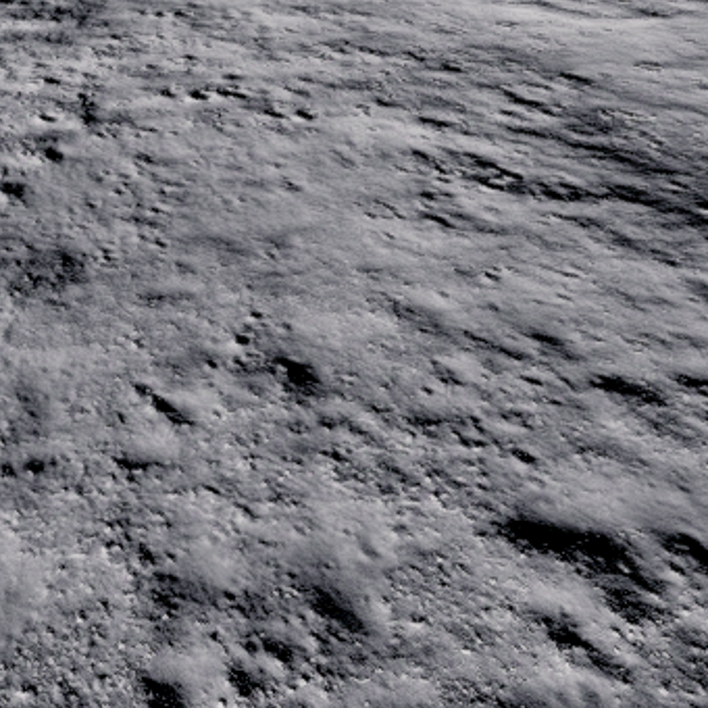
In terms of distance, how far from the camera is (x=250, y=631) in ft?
23.9

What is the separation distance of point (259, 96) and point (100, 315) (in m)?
11.3

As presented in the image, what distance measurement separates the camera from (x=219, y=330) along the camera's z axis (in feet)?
37.7

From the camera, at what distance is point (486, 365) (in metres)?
10.6

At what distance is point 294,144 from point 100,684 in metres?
13.9

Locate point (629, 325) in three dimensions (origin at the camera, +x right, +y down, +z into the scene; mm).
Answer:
(4577, -487, 11272)

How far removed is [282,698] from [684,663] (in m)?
4.05

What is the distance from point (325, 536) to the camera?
820 cm

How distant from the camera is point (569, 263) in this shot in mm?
12801

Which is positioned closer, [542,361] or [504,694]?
[504,694]

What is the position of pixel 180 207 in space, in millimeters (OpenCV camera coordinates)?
(-3994, -3369, 14965)

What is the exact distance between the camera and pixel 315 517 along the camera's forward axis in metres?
8.42

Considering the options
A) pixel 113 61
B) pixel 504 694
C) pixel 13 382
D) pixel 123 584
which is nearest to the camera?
pixel 504 694

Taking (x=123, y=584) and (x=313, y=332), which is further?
(x=313, y=332)

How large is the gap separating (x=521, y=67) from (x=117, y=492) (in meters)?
19.1

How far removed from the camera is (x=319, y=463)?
358 inches

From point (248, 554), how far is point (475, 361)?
4.73 m

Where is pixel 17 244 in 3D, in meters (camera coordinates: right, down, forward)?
(-7.19, -2.34, 13.88)

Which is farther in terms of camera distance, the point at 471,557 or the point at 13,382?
the point at 13,382

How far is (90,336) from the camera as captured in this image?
1144 cm

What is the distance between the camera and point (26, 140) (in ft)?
59.8

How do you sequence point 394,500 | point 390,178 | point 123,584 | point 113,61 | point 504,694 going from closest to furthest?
point 504,694
point 123,584
point 394,500
point 390,178
point 113,61

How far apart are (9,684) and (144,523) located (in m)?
2.17
